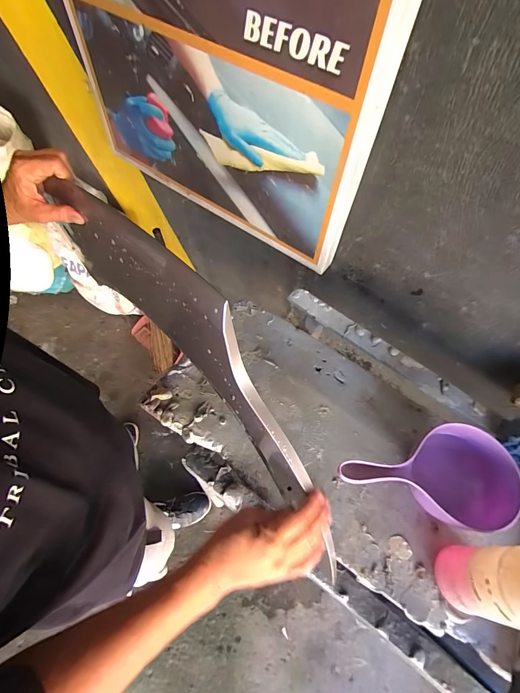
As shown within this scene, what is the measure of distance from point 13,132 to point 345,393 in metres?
1.64

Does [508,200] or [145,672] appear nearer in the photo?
[508,200]

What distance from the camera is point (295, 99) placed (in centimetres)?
55.7

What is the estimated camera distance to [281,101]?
57.7 cm

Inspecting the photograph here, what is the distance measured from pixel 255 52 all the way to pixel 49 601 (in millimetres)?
843

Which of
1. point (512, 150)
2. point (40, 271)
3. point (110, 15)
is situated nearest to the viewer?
point (512, 150)

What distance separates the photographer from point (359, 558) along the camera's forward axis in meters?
0.50

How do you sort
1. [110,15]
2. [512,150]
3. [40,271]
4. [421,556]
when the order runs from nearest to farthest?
[512,150], [421,556], [110,15], [40,271]

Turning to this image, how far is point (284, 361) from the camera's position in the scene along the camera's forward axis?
2.149 feet

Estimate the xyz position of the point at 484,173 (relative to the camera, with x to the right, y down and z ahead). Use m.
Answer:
(0.348, -0.269, 0.497)

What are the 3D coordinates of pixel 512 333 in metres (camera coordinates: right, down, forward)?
(0.501, -0.025, 0.637)

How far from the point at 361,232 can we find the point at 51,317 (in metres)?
1.60

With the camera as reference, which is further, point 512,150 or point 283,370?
point 283,370

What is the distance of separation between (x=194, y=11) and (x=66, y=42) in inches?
25.61

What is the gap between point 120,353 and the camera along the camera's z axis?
1623 millimetres

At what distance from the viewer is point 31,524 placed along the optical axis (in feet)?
0.94

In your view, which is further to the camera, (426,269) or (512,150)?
(426,269)

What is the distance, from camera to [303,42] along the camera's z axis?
492 mm

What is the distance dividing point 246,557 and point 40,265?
1.73 m

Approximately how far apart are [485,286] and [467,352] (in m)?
0.19

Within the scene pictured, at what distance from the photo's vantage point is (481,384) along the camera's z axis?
29.88 inches

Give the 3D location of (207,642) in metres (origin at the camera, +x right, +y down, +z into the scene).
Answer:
(-0.185, 1.033, 1.119)

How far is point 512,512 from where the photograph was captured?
1.479ft
